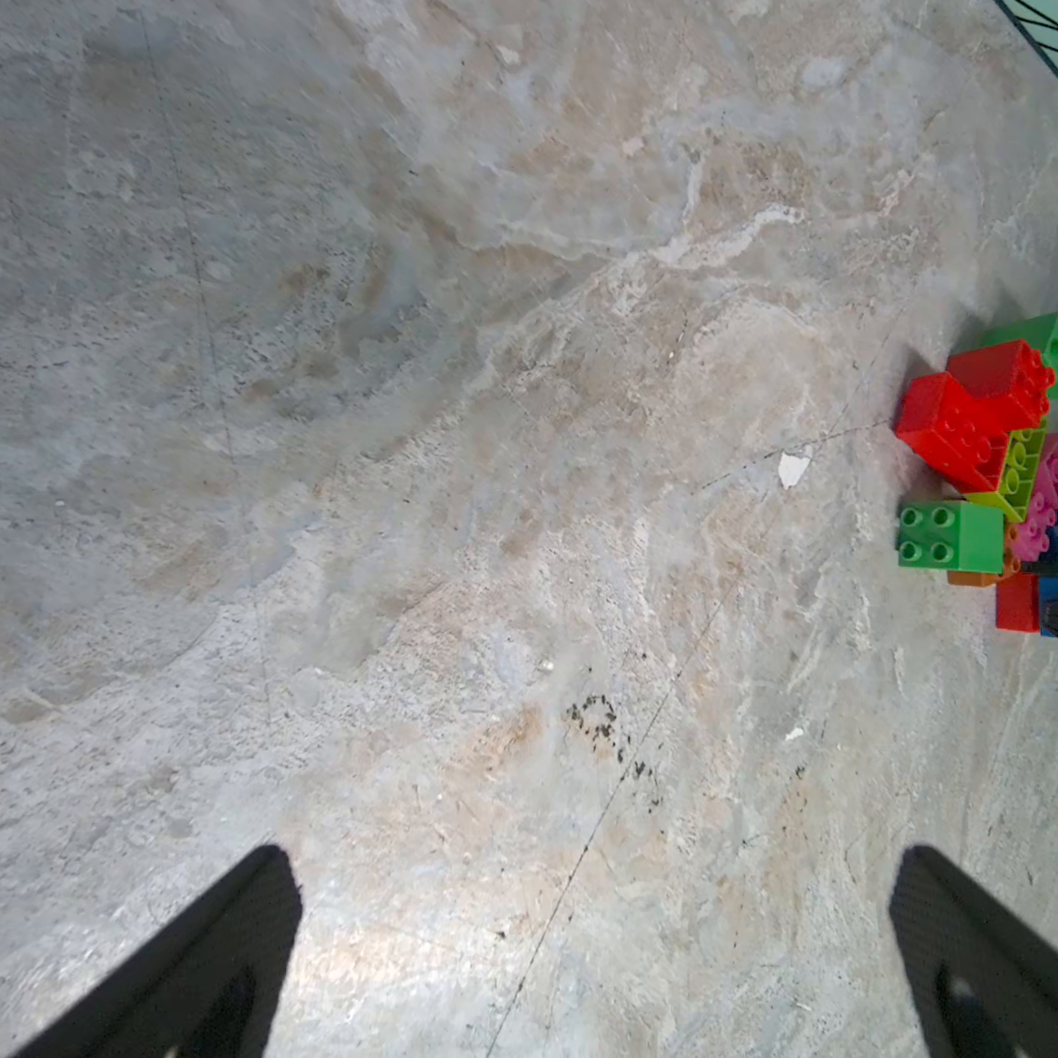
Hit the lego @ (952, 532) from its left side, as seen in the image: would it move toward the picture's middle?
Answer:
no
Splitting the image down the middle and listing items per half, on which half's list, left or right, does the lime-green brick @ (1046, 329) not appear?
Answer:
left
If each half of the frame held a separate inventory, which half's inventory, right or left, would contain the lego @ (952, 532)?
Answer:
right
